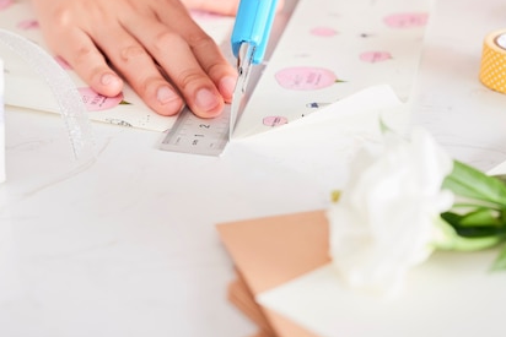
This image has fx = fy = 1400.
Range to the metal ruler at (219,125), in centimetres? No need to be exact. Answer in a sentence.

The metal ruler at (219,125) lies at roughly 81 centimetres from the camera.

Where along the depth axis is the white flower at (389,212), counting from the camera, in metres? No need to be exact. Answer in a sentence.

The range from the camera to the white flower at (389,212) is 0.62 metres.

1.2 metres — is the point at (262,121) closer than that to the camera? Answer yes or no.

Yes

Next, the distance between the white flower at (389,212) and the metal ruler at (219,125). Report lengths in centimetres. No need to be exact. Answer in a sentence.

The metal ruler at (219,125) lies at a distance from the white flower at (389,212) of about 21 centimetres.

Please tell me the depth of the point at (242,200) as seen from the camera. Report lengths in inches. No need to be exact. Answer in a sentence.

The point at (242,200) lies at roughly 29 inches from the camera.

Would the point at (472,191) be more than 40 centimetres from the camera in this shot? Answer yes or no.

Yes

